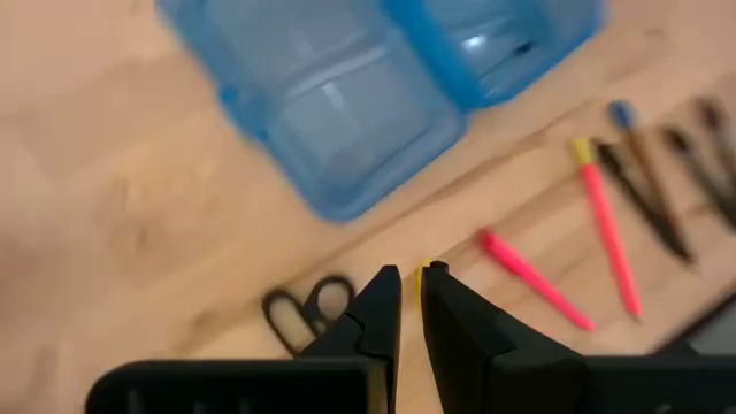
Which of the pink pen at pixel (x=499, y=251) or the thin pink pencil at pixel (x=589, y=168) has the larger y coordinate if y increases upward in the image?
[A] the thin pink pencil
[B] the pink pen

A

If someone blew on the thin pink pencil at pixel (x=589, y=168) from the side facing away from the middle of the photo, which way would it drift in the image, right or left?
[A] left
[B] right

A

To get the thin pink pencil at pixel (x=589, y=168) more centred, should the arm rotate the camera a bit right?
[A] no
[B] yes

B

